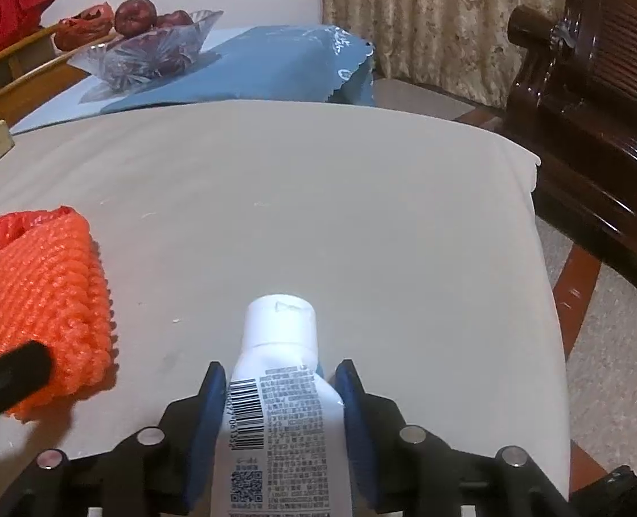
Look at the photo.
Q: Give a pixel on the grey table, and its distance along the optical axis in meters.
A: <337, 211>, 0.20 m
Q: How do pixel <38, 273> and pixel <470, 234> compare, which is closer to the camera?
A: pixel <38, 273>
